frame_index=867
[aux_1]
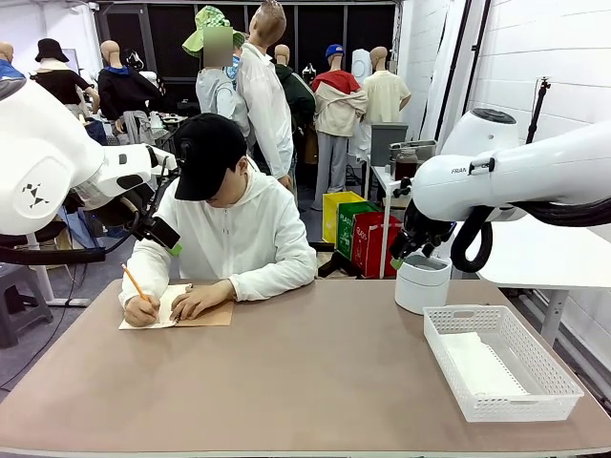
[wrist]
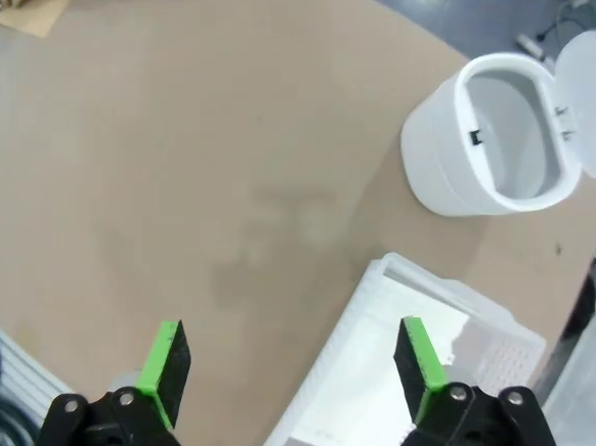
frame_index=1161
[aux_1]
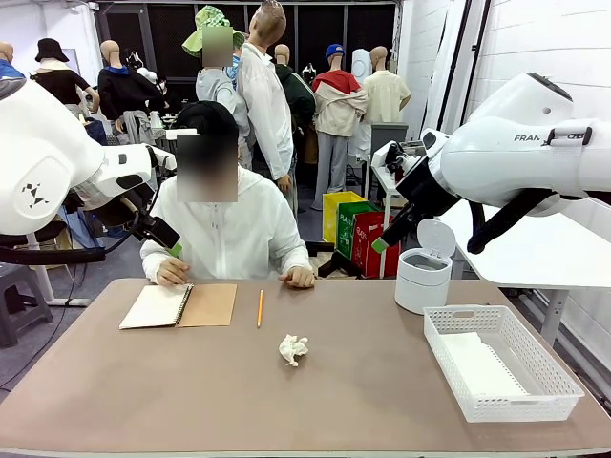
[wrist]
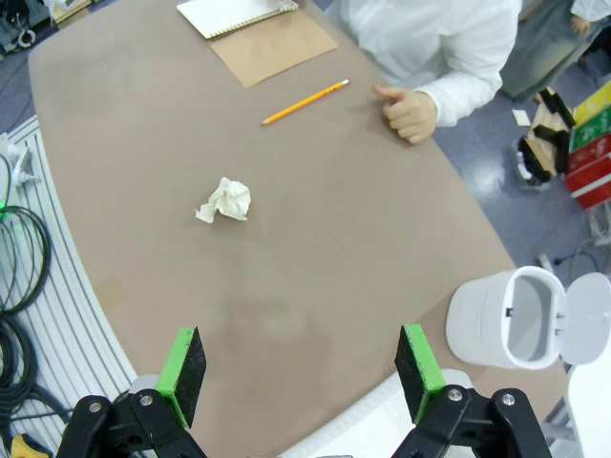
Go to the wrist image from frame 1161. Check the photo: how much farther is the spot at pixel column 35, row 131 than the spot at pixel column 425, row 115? 100 mm
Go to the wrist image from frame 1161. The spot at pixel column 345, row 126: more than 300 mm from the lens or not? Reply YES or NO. YES
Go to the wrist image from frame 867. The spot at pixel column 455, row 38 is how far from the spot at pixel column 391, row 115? 1251 mm
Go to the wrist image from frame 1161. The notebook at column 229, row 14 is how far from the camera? 569 mm
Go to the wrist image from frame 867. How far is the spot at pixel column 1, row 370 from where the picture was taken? 365 mm
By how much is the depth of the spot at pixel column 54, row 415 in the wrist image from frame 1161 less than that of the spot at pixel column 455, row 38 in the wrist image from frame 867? 837 mm
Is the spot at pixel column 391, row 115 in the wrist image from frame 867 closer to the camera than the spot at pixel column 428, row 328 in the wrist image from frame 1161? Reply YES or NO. YES
